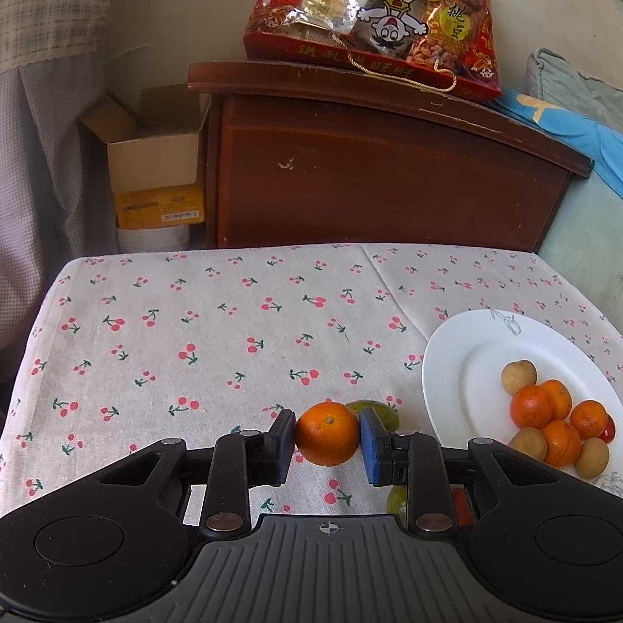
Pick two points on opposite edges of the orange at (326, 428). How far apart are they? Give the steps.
Actual size ≈ 2.6 cm
Endpoints: (326, 402), (326, 466)
Size in pixels = 466 - 402 = 64 px
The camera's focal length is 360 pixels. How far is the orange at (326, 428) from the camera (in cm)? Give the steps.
Depth = focal length * actual size / size in pixels = 360 * 2.6 / 64 = 14.6 cm
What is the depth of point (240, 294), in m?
0.273
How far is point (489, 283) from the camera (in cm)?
35.2
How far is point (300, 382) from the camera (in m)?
0.225
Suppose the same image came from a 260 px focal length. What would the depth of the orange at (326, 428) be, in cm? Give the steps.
Depth = focal length * actual size / size in pixels = 260 * 2.6 / 64 = 10.6 cm
